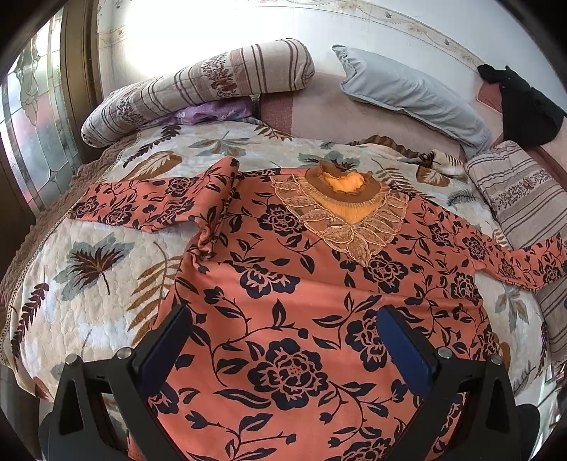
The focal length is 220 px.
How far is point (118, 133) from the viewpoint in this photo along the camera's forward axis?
1.565 feet

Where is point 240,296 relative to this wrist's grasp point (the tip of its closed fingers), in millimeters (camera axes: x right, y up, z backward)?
(-48, -24, -105)

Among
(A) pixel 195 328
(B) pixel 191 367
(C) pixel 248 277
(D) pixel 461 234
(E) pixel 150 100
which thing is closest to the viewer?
(B) pixel 191 367

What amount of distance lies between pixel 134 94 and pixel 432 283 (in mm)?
785

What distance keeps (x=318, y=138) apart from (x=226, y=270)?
0.518 meters

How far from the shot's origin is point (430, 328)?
0.694ft

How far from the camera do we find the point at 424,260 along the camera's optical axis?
302 millimetres

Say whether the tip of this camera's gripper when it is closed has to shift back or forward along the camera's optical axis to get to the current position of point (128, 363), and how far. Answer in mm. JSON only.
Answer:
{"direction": "back", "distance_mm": 74}

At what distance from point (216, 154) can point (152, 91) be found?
26.8 centimetres

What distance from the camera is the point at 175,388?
0.155 metres

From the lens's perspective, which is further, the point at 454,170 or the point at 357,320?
the point at 454,170

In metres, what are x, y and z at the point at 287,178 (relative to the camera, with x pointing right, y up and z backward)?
(0.010, 0.123, -0.399)

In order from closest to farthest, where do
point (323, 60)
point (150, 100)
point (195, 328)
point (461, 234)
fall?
point (195, 328) < point (461, 234) < point (150, 100) < point (323, 60)

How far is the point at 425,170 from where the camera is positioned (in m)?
0.518

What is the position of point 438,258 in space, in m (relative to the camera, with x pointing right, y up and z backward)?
(0.270, -0.025, -0.307)

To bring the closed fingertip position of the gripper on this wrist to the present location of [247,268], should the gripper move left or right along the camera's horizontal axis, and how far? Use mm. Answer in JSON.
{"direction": "left", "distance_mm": 39}

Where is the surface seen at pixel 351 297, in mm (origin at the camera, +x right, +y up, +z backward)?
(76, -60, -228)

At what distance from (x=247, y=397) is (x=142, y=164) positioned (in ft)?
1.710

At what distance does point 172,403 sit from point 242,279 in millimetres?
156

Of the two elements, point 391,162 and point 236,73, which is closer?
point 236,73

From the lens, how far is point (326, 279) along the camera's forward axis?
0.880ft

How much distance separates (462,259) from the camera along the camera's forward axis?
0.959 feet

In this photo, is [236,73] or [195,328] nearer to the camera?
[195,328]

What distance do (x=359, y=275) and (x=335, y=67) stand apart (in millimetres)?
784

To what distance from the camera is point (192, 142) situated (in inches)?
19.32

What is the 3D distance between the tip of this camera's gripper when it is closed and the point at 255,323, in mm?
100

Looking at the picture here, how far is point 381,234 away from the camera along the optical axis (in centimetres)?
33.2
